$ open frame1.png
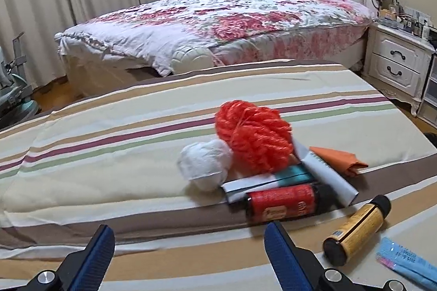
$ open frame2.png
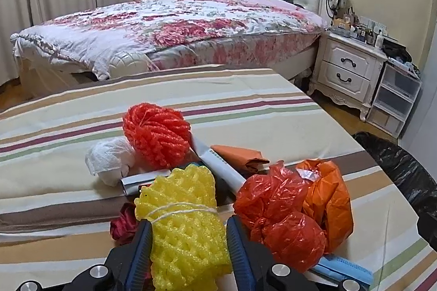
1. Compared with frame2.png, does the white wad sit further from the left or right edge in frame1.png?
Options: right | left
left
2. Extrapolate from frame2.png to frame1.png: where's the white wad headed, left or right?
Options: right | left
right
